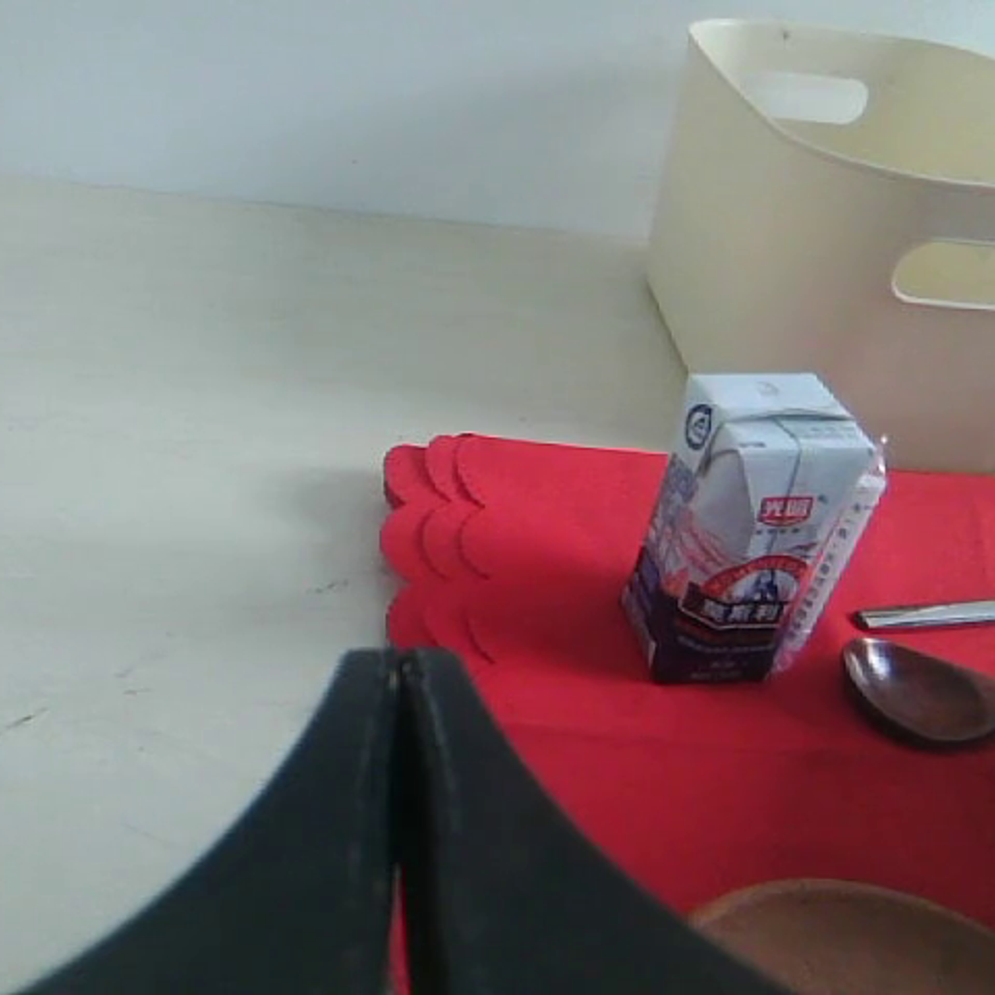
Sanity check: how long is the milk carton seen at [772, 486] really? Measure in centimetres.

It measures roughly 10.7 cm.

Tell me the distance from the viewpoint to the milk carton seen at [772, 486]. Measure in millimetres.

About 296 mm from the camera.

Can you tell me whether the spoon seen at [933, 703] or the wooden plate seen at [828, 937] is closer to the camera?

Should be the wooden plate.

